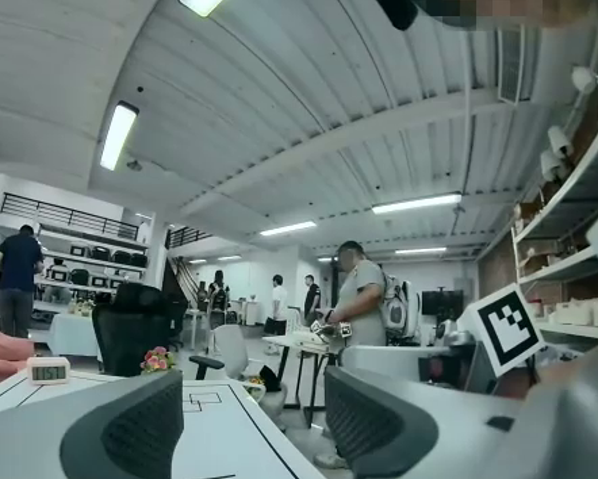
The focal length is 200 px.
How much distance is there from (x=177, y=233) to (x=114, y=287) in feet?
8.999

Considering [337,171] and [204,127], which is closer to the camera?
[204,127]

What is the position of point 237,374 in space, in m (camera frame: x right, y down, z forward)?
(-0.425, 0.982, 1.237)

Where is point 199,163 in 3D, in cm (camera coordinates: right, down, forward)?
(-131.6, -110.1, 258.0)

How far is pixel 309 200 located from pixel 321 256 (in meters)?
1.765

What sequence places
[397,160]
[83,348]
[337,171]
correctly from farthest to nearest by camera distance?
[337,171], [397,160], [83,348]

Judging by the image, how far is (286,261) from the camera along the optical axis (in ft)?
15.004

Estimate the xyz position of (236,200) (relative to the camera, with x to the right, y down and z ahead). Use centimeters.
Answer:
(-111.4, -72.4, 360.6)

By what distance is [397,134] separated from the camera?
7.115ft

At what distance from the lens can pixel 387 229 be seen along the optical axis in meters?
4.600

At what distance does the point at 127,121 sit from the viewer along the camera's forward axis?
4.251ft

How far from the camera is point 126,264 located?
8.261 feet

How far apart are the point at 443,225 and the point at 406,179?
1993 millimetres

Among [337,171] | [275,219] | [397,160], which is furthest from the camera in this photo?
[275,219]

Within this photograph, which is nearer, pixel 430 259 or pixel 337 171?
pixel 337 171

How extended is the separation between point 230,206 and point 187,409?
3707mm

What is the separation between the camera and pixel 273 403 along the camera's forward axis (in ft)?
3.535

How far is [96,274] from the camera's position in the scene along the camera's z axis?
2.088m

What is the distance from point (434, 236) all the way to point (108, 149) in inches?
241.39

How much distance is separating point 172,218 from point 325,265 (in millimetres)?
3669

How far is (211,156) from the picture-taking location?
2.482m

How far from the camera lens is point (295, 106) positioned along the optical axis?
1891mm

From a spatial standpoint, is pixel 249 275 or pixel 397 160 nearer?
pixel 397 160
